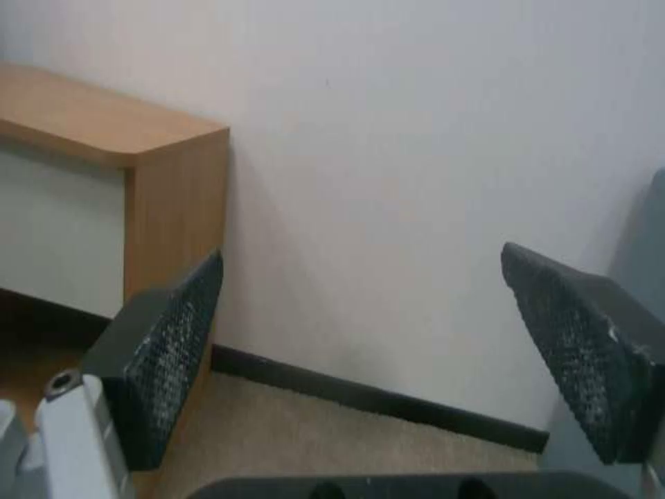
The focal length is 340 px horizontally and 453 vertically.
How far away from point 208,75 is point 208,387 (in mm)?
525

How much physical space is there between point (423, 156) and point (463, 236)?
0.165 meters

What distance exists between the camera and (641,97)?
0.650 meters

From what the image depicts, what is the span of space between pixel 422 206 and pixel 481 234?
5.59 inches

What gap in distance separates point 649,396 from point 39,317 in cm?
91.5

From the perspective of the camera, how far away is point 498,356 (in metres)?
0.822

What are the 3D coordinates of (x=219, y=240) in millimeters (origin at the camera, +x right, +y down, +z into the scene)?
(-246, -14, 728)

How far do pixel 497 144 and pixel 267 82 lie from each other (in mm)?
471

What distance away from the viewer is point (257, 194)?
0.722 meters

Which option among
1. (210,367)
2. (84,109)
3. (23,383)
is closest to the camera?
(84,109)

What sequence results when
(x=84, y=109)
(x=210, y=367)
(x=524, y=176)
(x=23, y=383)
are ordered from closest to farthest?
(x=84, y=109), (x=23, y=383), (x=524, y=176), (x=210, y=367)

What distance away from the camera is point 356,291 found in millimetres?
782

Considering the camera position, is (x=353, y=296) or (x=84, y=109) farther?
(x=353, y=296)

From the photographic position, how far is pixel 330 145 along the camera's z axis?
69.0 cm

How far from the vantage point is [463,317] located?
79.4cm

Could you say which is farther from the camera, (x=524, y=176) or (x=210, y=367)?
(x=210, y=367)

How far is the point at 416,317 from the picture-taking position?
2.623 feet

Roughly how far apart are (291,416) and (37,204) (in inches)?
23.21

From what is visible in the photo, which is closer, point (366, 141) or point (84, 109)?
point (84, 109)

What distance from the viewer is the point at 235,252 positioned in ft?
2.502

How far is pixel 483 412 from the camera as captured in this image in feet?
2.854

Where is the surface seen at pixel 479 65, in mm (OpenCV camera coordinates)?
(280, -264, 640)

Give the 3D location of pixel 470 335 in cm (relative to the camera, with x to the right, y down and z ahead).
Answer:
(33.0, 15.7, 80.9)
